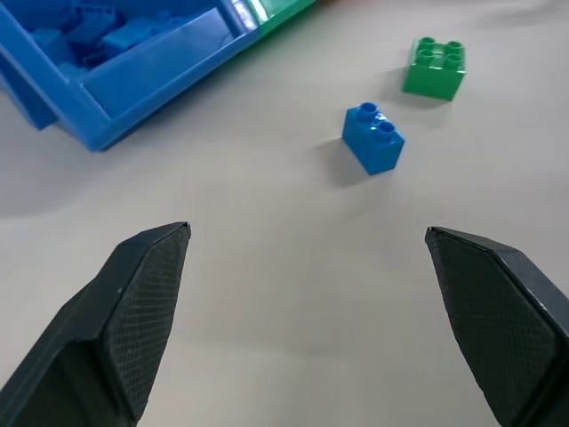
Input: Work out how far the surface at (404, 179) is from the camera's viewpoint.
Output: I'd say 18.0cm.
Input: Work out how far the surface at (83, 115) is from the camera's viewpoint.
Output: I'd say 15.8cm.
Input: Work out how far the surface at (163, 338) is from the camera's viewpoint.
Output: I'd say 7.9cm.
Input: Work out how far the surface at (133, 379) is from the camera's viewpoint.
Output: I'd say 6.4cm.
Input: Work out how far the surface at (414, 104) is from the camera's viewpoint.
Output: I'd say 21.7cm.
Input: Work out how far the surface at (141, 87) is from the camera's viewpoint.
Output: I'd say 17.1cm.
